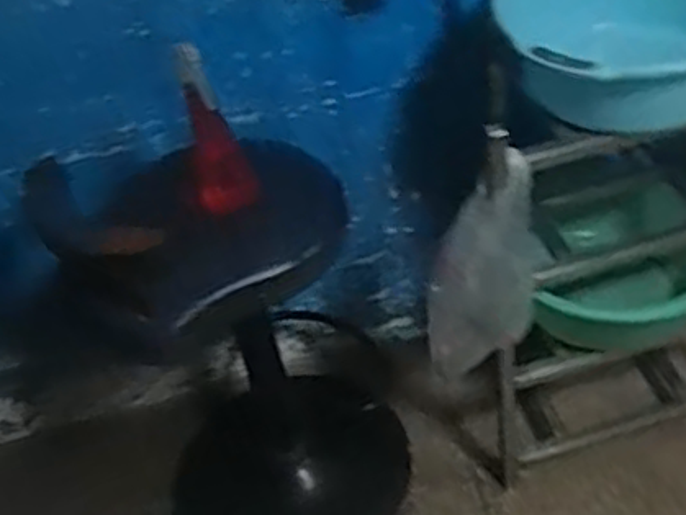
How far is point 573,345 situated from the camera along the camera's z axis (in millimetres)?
1314

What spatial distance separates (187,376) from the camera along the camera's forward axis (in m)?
1.689

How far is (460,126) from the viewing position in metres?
1.482

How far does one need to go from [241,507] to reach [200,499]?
0.073 metres

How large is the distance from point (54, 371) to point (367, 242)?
1.891 feet

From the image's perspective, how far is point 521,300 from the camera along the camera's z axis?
121.3 cm

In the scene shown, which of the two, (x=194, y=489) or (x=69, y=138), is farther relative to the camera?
(x=194, y=489)

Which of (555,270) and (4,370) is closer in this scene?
(555,270)

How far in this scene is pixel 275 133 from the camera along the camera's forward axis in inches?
56.18

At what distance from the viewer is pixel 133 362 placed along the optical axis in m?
1.641

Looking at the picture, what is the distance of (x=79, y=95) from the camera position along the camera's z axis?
1321 mm

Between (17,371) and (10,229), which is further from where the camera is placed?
(17,371)

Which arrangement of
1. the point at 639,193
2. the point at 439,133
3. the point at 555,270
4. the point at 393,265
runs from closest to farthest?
the point at 555,270 < the point at 639,193 < the point at 439,133 < the point at 393,265

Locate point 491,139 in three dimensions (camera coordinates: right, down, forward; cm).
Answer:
(17.4, -13.7, 106.0)

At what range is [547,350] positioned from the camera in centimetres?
131.2

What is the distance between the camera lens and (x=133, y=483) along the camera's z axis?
1.597 meters

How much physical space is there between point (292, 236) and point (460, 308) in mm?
240

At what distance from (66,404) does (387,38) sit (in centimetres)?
87.1

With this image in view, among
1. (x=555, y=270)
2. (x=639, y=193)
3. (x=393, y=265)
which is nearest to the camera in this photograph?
(x=555, y=270)

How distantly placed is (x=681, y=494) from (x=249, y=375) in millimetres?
758

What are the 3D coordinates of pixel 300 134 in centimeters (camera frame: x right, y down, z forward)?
(-6.6, -19.2, 143.6)

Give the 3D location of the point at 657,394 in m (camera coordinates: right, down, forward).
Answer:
(0.536, 0.234, 1.558)

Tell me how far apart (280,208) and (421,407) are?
54.1 centimetres
